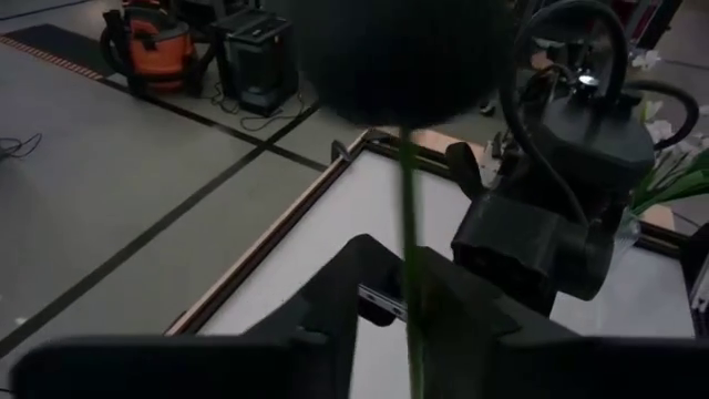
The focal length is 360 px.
Camera distance of point (275, 178), in feet? 7.0 feet
Depth estimate for point (149, 309), please. (in feet) 4.9 feet
Need depth of point (217, 229) from the camera. (in feet) 6.0 feet
What depth does the camera see point (114, 192) at, in feet? 6.5 feet
For point (164, 182) and point (259, 112), whose distance to the camera is larger? point (259, 112)
distance camera point (119, 299)
(in feet) 5.0 feet
Can you measure point (164, 182) to point (275, 178), in feet? 2.1 feet
